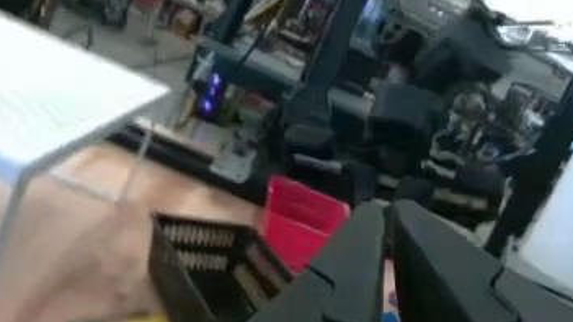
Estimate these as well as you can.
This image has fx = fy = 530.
camera-to-spot at (77, 22) distance: 155 in
camera-to-spot at (80, 185) distance: 24 in
camera-to-spot at (180, 136) distance: 34 in
camera-to-spot at (36, 245) distance: 18 in
